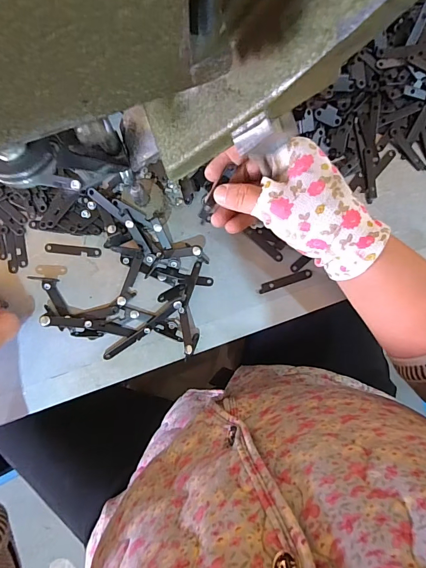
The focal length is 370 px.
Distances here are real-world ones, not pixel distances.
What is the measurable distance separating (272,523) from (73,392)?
0.706ft

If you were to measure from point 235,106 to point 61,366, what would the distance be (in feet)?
0.958

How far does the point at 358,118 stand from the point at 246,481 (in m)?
0.337

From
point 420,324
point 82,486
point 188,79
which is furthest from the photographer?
point 82,486

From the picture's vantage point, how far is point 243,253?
354mm

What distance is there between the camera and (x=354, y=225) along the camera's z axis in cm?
25.7

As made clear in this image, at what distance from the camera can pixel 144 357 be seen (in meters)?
0.346

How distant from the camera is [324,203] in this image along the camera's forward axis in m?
0.252

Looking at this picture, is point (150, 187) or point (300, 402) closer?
point (300, 402)

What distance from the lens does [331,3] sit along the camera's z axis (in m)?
0.111

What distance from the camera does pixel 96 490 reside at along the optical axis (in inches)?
18.43

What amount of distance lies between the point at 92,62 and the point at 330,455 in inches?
9.64

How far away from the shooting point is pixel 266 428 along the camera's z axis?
11.49 inches

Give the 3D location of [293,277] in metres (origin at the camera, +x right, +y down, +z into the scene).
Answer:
(0.079, -0.006, 0.359)

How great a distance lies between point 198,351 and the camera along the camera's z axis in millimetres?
351

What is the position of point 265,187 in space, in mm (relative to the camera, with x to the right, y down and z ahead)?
(37, -68, 260)

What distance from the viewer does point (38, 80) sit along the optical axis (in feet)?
0.302

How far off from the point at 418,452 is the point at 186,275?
0.740ft

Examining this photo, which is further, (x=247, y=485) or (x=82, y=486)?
(x=82, y=486)

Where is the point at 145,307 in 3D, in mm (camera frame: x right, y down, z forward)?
(-64, 22, 350)

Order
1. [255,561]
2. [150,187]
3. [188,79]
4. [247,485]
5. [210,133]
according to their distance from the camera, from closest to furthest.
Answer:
[188,79] → [210,133] → [255,561] → [247,485] → [150,187]

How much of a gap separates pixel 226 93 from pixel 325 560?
0.236 metres
